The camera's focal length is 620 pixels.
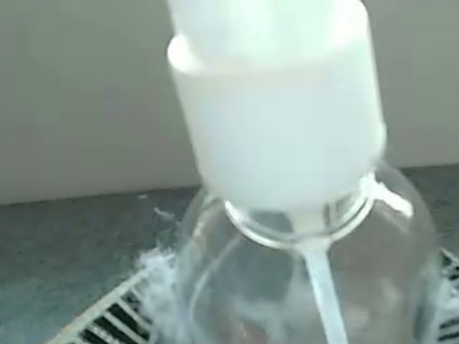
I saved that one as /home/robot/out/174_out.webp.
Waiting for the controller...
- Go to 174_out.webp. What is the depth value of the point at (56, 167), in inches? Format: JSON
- {"answer_in": 21}
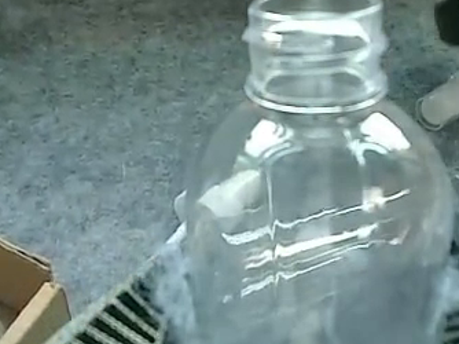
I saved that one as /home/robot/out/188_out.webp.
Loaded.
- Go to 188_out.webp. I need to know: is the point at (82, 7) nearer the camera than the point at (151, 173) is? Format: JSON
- {"answer": false}
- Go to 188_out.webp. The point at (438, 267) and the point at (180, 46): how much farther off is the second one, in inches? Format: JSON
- {"answer_in": 9}
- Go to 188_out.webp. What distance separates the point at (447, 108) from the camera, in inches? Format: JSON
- {"answer_in": 11}
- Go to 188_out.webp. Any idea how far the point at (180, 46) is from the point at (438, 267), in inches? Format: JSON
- {"answer_in": 10}
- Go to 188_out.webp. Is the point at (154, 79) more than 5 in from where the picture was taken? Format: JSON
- {"answer": true}
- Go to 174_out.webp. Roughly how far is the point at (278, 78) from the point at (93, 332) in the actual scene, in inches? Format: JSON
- {"answer_in": 2}
